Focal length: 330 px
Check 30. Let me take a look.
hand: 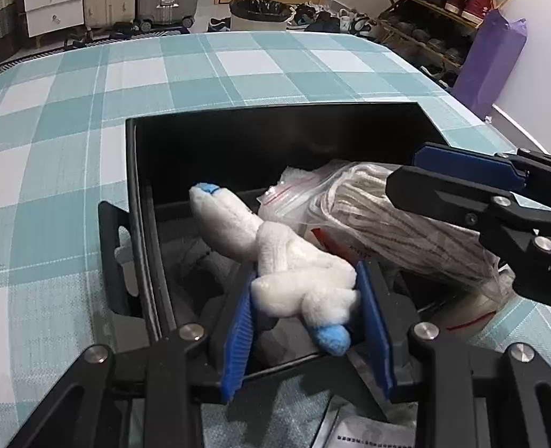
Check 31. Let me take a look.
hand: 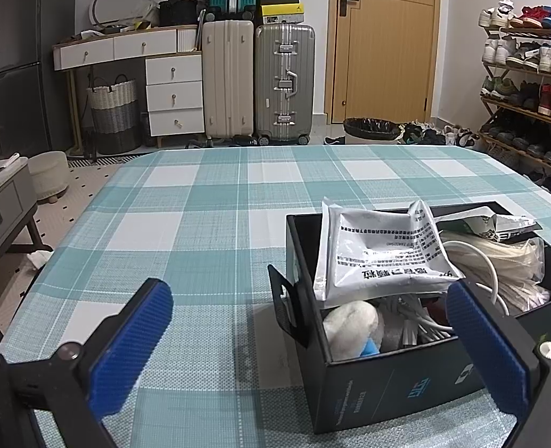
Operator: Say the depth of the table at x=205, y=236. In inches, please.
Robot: 12.7 in
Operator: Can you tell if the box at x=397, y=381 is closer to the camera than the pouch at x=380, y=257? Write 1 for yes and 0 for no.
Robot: 1
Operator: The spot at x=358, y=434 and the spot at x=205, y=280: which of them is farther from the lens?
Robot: The spot at x=205, y=280
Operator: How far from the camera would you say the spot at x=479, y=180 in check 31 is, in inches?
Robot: 17.4 in
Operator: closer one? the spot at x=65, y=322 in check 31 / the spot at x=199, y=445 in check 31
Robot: The spot at x=199, y=445 in check 31
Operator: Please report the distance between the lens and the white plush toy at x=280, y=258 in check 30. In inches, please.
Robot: 4.5 in
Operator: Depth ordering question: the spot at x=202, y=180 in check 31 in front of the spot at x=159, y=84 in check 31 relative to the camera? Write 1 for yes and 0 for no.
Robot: 1
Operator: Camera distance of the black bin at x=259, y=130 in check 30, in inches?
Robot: 7.2 in
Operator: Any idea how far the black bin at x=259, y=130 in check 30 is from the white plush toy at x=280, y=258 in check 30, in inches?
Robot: 3.7 in
